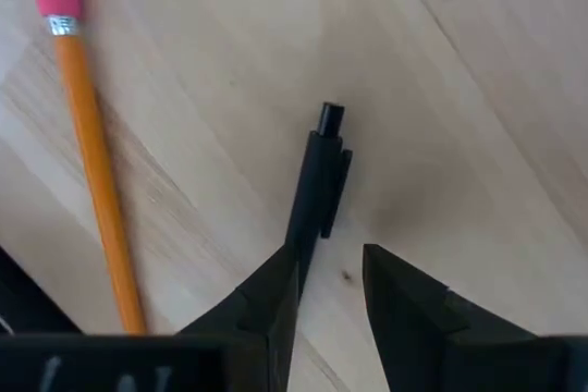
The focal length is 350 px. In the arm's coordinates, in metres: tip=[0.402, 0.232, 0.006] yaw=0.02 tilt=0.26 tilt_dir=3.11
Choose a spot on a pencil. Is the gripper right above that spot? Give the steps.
Pencil: at (94, 196)
Where the gripper would land: (343, 236)
Error right in the picture ~ -0.090 m
Error up in the picture ~ 0.011 m
Picture right, in the arm's axes = (cos(yaw), sin(yaw)) = (cos(0.02), sin(0.02)) = (1.000, 0.020)
Picture up, in the arm's axes = (-sin(yaw), cos(yaw)) = (-0.020, 1.000)
Move = error right * picture right + error up * picture up = -0.090 * (1.000, 0.020) + 0.011 * (-0.020, 1.000) = (-0.090, 0.009) m
Goal = tip + move = (0.402, 0.232) + (-0.090, 0.009) = (0.312, 0.241) m
Length of the move = sqrt((-0.090)**2 + 0.009**2) = 0.090 m
Lined up (within 0.02 m)? 0.090 >= 0.02, so no
